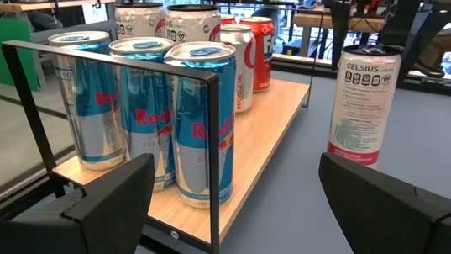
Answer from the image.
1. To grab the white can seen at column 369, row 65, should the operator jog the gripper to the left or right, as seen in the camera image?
right
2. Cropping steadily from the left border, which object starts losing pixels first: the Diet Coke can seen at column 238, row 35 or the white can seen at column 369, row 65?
the Diet Coke can
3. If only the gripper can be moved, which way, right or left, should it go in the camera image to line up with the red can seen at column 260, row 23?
right
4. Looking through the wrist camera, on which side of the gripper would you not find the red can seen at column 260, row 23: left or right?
left
